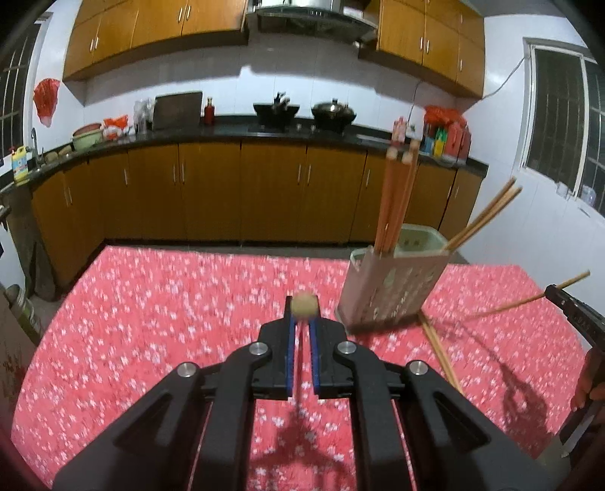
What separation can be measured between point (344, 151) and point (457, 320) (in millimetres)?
1199

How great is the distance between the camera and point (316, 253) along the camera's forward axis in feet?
5.28

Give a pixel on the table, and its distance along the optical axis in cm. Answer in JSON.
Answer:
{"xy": [170, 302], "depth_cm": 31.4}

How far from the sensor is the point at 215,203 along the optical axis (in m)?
1.37

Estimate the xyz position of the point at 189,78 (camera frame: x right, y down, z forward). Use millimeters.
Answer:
(-894, -1338, 1324)

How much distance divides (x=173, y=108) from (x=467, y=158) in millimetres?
2587

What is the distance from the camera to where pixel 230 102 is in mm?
1507

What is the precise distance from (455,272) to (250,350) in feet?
1.86

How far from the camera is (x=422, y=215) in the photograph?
1625 mm

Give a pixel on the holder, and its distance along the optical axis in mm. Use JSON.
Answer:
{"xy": [393, 291], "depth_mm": 275}

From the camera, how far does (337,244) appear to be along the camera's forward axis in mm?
1734

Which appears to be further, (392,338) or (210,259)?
(210,259)

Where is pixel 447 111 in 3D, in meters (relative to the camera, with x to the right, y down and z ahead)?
(1.360, -1.264, 1.577)

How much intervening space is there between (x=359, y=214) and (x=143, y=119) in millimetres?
1866

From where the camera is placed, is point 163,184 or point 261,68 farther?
point 261,68

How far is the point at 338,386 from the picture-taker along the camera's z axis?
2.49 inches

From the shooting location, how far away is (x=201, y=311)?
31.4 cm

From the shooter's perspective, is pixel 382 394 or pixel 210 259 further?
pixel 210 259

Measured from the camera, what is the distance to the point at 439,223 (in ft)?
5.56
